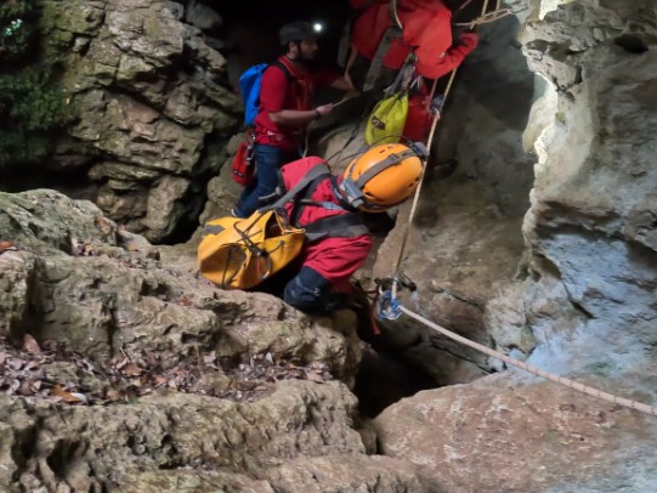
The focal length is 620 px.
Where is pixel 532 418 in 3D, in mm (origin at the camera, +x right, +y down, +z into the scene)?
(1462, 1246, 4725)

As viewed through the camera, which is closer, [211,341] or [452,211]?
[211,341]

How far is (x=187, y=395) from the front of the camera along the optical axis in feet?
11.6

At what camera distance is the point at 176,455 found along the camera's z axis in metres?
2.99

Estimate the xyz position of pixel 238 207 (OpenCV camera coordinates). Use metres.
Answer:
(-1.15, -0.50, 7.71)

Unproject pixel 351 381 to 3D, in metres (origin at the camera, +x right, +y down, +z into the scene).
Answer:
(0.19, 1.20, 5.55)

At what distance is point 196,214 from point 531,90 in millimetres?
4890

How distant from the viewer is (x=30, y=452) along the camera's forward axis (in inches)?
96.6

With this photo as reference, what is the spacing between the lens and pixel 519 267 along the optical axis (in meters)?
6.27

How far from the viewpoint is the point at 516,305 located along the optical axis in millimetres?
6150

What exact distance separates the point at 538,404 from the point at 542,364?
0.77 m

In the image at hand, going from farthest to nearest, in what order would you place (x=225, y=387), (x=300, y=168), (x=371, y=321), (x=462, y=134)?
1. (x=462, y=134)
2. (x=371, y=321)
3. (x=300, y=168)
4. (x=225, y=387)

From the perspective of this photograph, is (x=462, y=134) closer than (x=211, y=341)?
No

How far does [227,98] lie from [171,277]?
465 centimetres

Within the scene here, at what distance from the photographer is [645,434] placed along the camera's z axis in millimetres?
4453

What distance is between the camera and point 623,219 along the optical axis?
4.63 m

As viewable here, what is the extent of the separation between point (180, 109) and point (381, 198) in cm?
469

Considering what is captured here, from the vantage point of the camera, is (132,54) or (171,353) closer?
(171,353)

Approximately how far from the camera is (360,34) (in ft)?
24.4

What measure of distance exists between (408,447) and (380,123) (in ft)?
11.7

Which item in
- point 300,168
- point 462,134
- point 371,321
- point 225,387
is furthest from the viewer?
point 462,134

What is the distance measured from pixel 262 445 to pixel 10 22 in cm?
615

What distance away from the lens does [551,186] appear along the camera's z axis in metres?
5.13
